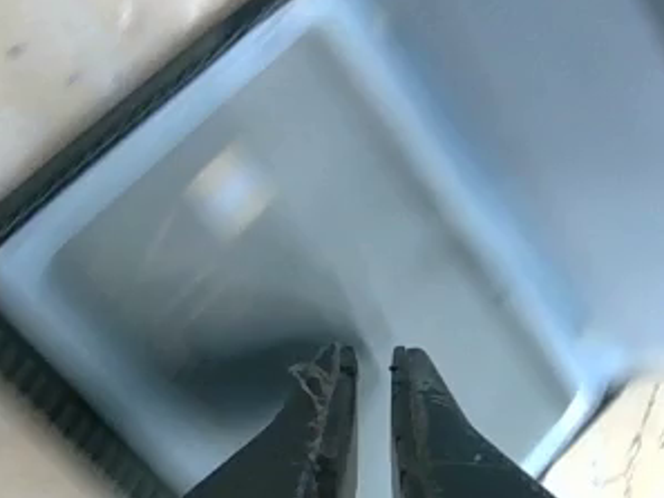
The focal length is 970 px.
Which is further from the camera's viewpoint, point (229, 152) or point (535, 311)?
point (535, 311)

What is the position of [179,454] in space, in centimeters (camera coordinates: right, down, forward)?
(-2.4, 3.2, 15.3)

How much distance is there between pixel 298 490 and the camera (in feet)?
0.302

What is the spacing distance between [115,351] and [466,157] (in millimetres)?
66

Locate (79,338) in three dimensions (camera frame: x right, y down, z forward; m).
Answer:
(-0.037, 0.013, 0.145)

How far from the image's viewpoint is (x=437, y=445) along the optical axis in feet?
0.342

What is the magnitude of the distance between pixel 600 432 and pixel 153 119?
0.107 metres

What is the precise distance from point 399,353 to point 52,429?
5.4 centimetres

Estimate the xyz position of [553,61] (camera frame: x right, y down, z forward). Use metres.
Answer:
(0.033, -0.028, 0.144)

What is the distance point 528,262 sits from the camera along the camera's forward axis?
0.172 meters

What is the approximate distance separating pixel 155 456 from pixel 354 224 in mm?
48

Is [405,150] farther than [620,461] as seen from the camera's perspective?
No

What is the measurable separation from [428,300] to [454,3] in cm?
4.9

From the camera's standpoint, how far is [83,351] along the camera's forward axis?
145 millimetres

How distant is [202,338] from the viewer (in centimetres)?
15.2

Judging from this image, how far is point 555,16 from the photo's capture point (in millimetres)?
139

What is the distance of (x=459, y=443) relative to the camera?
10.4cm

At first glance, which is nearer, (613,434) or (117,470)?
(117,470)

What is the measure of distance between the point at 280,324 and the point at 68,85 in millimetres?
49

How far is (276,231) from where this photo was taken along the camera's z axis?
15.3cm

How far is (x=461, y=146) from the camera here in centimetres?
16.3
